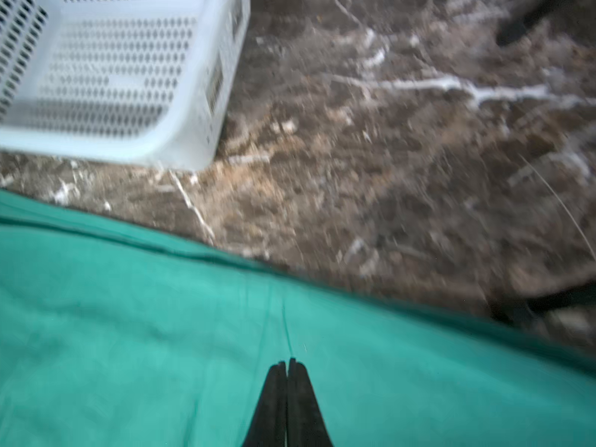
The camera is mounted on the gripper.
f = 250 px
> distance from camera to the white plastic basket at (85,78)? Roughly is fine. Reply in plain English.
About 29 cm.
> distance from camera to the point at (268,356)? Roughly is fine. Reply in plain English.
About 20 cm.
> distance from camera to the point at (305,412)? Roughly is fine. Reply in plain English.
About 7 cm.
